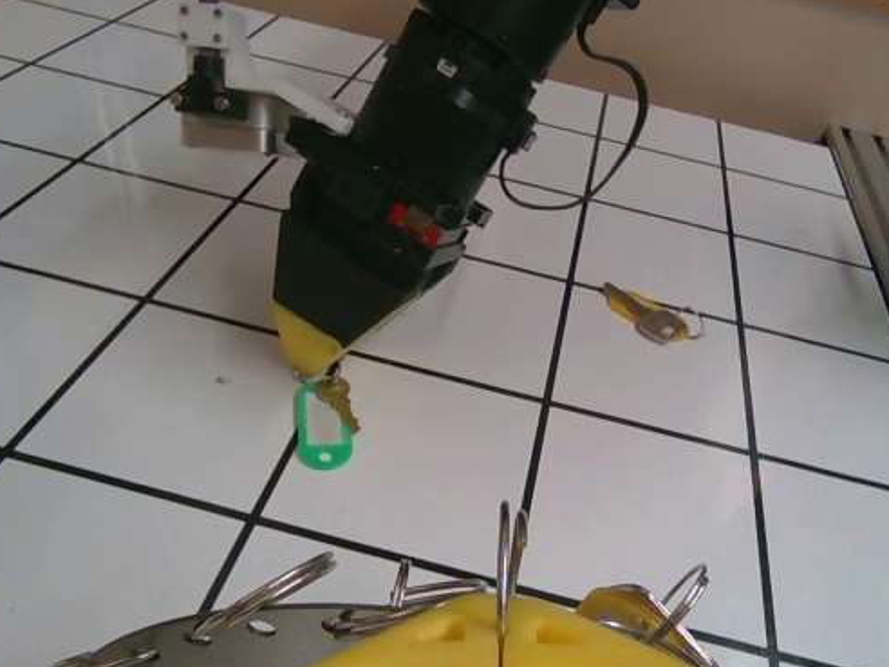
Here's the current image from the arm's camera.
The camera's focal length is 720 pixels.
With the camera unmoved, the horizontal direction the yellow key near <649, 315> must move in to be centred is left.
In image coordinates, the gripper lies on the following side of the green key near <329, 436>: right.
In image terms, the vertical direction the yellow key near <649, 315> must move to reach the green key near <329, 436> is down.
